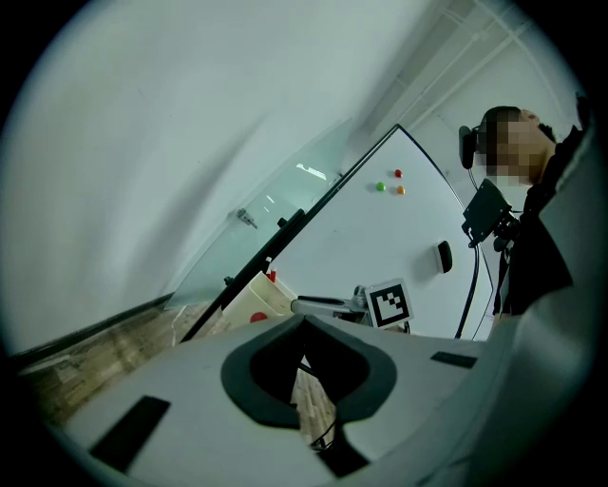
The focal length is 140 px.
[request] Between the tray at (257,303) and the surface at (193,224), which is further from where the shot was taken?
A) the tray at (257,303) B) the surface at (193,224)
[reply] B
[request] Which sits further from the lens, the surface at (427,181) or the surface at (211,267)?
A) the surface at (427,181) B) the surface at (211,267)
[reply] B
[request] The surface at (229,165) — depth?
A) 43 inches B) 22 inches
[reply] B
